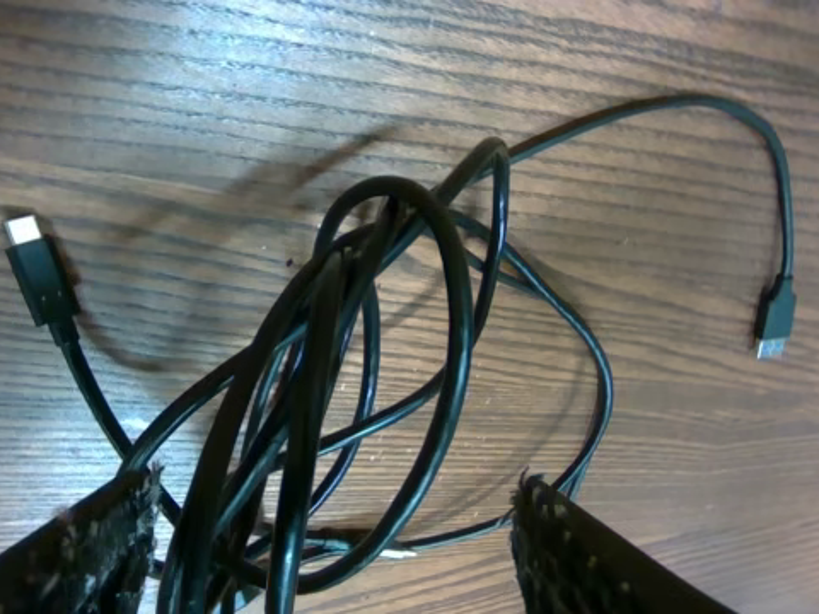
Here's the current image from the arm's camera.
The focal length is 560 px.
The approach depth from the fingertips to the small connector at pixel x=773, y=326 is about 18.0 cm.
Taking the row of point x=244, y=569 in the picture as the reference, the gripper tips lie above it.
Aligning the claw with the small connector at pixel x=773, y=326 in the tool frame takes 22.4 cm to the right and 6.1 cm down.
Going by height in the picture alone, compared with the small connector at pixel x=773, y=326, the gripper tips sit lower.
